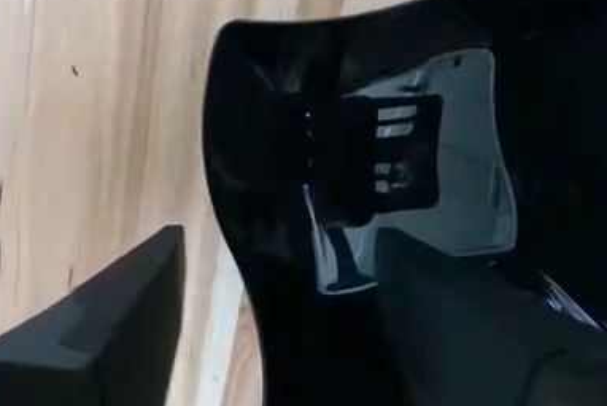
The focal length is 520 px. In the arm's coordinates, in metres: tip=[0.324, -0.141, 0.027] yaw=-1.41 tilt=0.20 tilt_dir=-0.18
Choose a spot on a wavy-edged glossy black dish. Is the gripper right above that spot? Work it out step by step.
Wavy-edged glossy black dish: pixel (455, 118)
Spot straight below the gripper: (289, 255)
Error right in the image ≈ 0.032 m
Error up in the image ≈ 0.029 m
Image right, in the arm's axes = (cos(yaw), sin(yaw)) = (cos(-1.41), sin(-1.41)) = (0.160, -0.987)
Image up, in the arm's axes = (-sin(yaw), cos(yaw)) = (0.987, 0.160)
Move = error right × image right + error up × image up = 0.032 × (0.160, -0.987) + 0.029 × (0.987, 0.160) = (0.034, -0.027) m
Goal = tip + move = (0.324, -0.141) + (0.034, -0.027) = (0.358, -0.168) m
Length of the move = √(0.034² + (-0.027)²) = 0.043 m
Lined up (within 0.02 m)? 0.043 ≥ 0.02, so no
